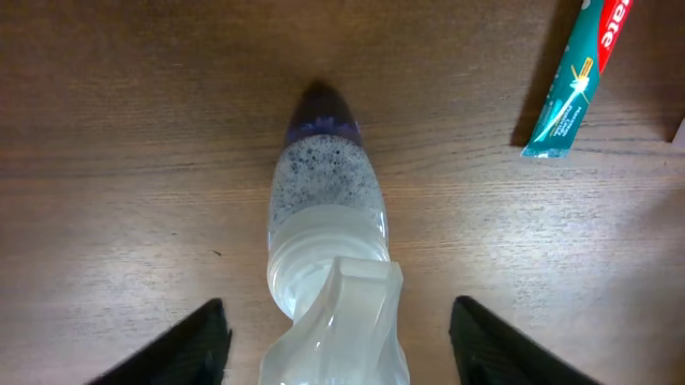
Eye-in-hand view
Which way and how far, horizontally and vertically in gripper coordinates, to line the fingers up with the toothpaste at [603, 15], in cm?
Right: 13.8 centimetres and up: 7.7 centimetres
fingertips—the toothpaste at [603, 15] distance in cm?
About 20.7 centimetres
